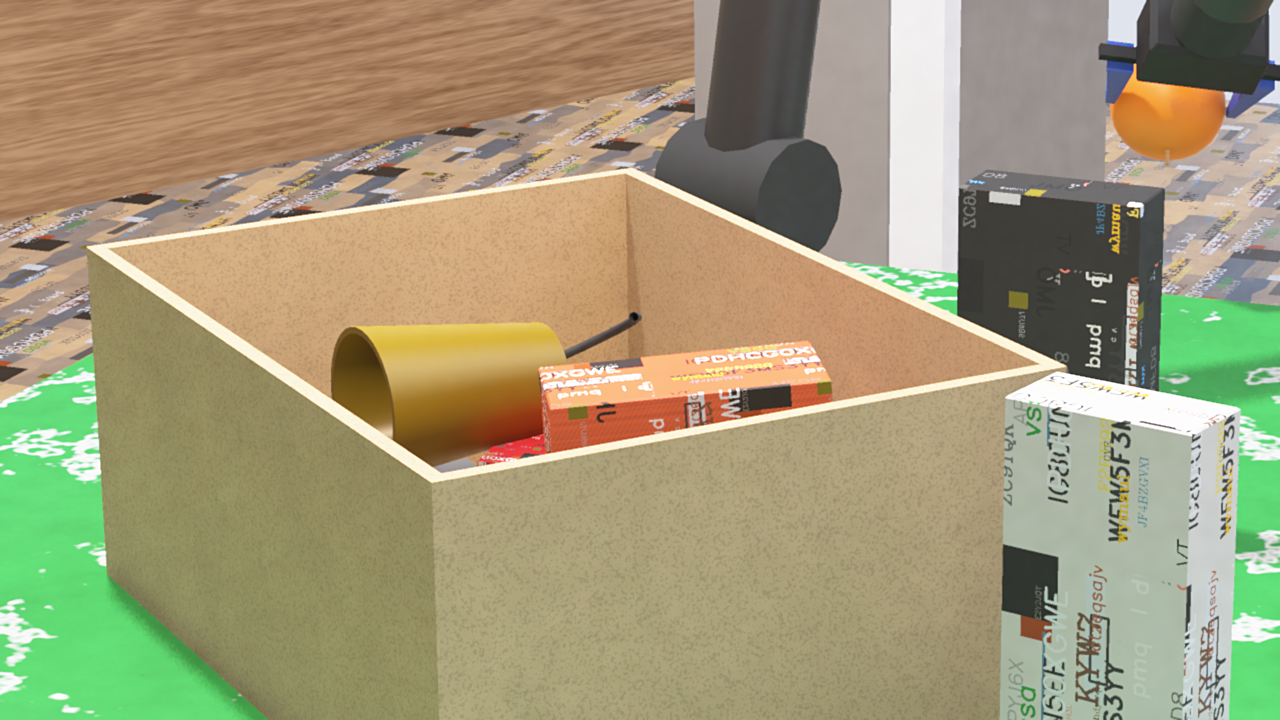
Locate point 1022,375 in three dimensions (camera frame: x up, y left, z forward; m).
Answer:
(-0.007, -0.163, 1.534)

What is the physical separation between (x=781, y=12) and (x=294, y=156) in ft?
12.701

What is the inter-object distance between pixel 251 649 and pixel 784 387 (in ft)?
0.905

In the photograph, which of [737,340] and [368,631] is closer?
[368,631]

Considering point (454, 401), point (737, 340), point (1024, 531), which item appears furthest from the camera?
point (737, 340)

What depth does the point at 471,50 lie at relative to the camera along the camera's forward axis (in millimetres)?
5937

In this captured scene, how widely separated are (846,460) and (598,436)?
0.116 m

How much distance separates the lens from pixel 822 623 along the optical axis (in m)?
1.518

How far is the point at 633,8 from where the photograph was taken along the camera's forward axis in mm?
6151

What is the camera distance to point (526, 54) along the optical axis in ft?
19.740

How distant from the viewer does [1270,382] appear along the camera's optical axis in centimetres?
207.2

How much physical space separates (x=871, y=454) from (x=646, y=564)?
0.111 meters

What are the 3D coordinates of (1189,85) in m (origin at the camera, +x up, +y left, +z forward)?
(0.166, -0.333, 2.178)

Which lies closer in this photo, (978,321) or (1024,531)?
(1024,531)

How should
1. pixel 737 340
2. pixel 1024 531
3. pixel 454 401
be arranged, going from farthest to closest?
pixel 737 340 → pixel 454 401 → pixel 1024 531

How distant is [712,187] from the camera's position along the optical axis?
1.942 m

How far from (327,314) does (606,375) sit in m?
0.268

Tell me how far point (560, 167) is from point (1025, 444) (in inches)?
167.09

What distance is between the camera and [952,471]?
1.529 m

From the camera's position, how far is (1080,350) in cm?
180.4

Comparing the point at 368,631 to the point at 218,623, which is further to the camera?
the point at 218,623

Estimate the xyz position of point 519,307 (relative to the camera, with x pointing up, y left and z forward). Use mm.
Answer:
(27, 62, 1863)

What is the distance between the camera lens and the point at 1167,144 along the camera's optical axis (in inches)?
87.93
